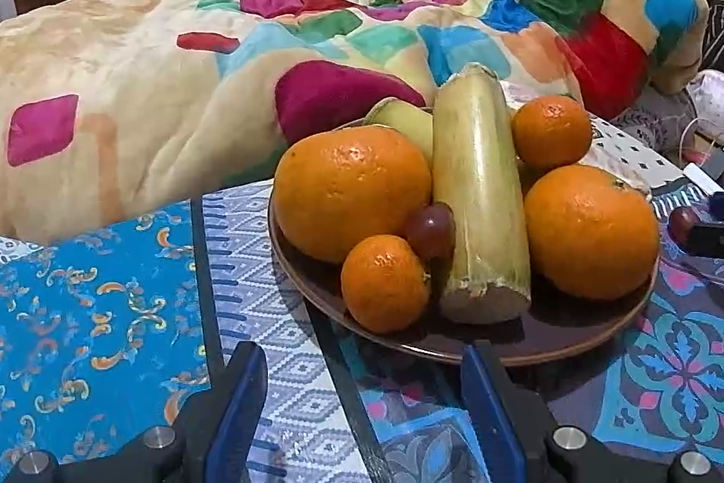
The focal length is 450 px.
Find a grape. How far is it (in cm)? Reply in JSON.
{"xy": [430, 226], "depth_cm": 14.9}
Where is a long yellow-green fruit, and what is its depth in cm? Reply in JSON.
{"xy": [475, 161], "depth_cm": 16.6}
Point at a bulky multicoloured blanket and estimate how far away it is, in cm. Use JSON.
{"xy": [92, 112], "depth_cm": 38.6}
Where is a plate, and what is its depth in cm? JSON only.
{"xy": [560, 325], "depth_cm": 16.5}
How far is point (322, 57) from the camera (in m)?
0.41
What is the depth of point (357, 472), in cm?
13.5
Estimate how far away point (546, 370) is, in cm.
16.0
